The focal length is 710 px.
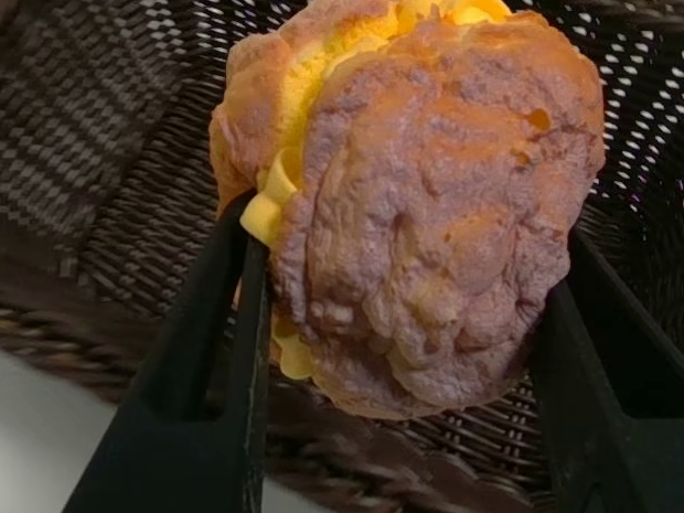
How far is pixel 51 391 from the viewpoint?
0.308m

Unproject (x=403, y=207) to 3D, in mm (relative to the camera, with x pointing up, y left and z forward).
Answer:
(7, -8, 96)

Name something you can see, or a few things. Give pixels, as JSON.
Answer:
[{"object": "bun", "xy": [413, 201]}]

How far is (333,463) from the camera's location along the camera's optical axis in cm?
19.9

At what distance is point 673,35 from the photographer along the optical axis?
0.855ft

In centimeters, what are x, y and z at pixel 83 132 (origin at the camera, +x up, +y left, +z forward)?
(5.6, 11.7, 31.5)

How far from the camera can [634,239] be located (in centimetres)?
32.9

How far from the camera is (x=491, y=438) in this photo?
29.0 cm

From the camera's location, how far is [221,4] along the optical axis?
0.336 metres

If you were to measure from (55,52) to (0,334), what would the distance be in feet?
0.433

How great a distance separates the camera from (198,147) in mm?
338

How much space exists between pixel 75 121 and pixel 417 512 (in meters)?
0.221

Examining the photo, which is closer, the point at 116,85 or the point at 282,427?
the point at 282,427

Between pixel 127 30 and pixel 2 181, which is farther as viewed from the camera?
pixel 127 30

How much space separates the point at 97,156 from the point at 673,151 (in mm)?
254

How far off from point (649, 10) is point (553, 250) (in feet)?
0.663

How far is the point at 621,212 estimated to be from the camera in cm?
33.3
